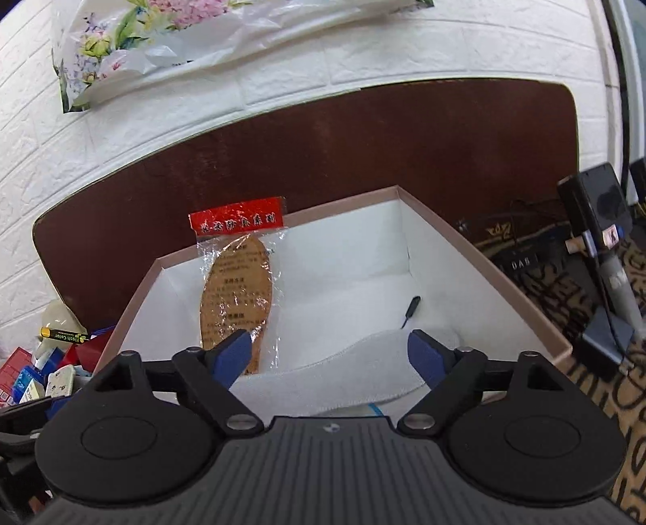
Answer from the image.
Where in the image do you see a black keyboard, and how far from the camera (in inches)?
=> Can't see any black keyboard.
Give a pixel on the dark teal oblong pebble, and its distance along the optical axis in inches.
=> No dark teal oblong pebble visible.
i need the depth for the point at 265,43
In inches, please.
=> 9.9
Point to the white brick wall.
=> 201,101
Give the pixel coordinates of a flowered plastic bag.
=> 161,36
